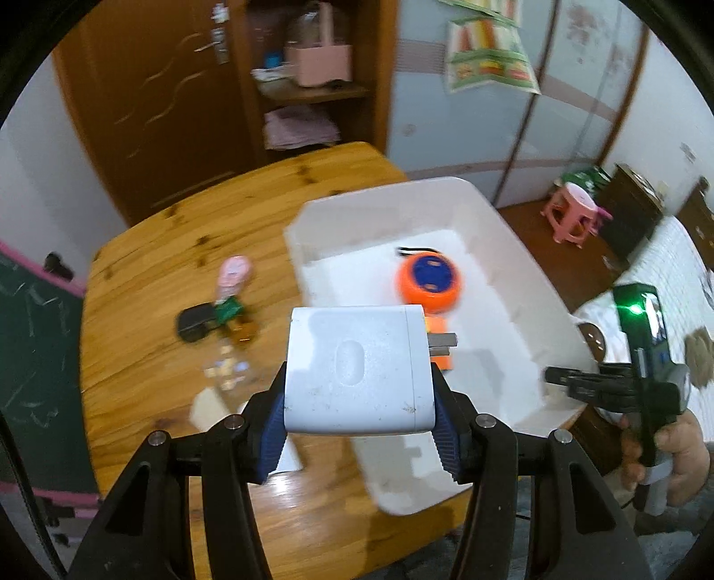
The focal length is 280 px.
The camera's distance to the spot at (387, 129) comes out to 75.3 centimeters.
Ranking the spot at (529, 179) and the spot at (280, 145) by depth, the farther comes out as the spot at (529, 179).
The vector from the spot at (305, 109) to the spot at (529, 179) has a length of 129.8 centimeters.
